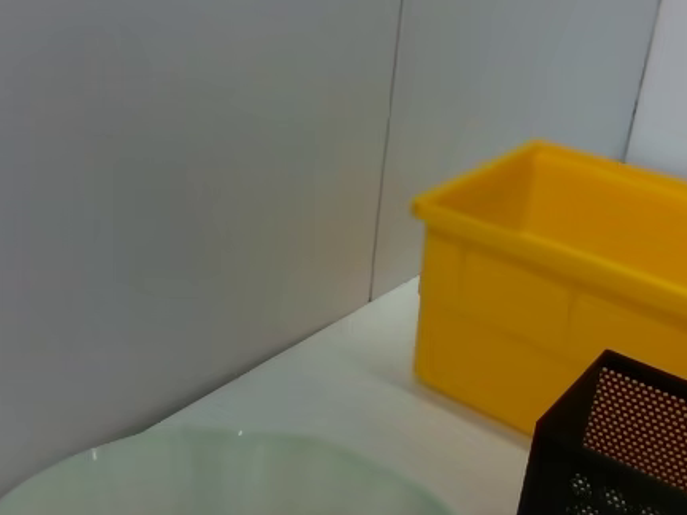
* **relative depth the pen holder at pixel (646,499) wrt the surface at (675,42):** -54.4 centimetres
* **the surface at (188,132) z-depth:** 46.7 centimetres
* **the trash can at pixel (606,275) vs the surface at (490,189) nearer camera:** the trash can at pixel (606,275)
